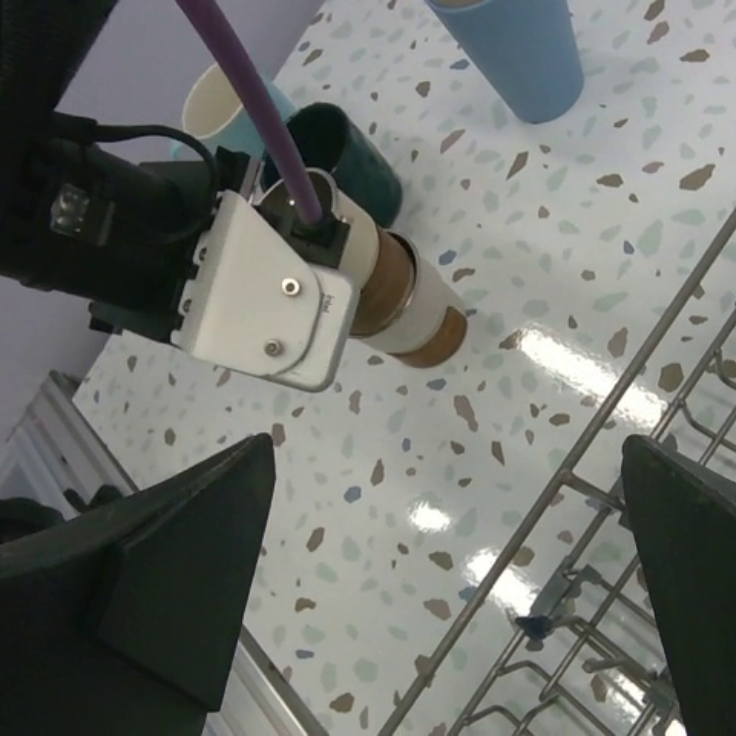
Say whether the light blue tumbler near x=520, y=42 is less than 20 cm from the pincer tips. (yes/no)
no

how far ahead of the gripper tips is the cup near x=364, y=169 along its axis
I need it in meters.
0.334 m

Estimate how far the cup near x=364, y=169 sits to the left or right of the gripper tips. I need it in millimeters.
66 mm left

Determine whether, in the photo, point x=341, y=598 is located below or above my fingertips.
below

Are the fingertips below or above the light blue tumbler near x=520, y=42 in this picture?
below

